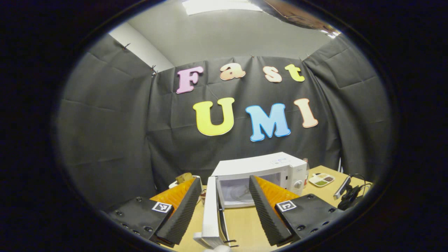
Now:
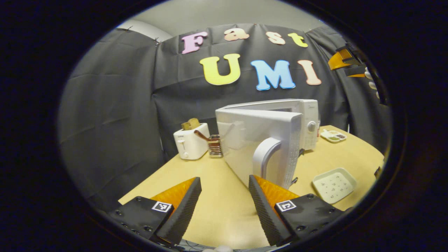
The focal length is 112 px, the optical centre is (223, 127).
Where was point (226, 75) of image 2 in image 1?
[219, 124]
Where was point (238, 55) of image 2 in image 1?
[232, 99]
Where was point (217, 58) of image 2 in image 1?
[211, 103]
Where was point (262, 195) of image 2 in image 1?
on the gripper
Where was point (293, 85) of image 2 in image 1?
[288, 132]
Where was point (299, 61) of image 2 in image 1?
[295, 101]
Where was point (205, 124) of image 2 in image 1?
[198, 178]
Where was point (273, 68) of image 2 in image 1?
[268, 114]
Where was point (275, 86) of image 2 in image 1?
[270, 135]
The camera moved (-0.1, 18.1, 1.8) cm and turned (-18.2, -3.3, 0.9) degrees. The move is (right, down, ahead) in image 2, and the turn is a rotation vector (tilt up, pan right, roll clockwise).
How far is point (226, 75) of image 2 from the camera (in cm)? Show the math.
In image 1: (219, 124)
Lens distortion: too large to triangulate
Depth ≈ 83.7 cm
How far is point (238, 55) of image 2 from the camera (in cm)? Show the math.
In image 1: (232, 99)
Lens distortion: too large to triangulate
Depth ≈ 79.2 cm
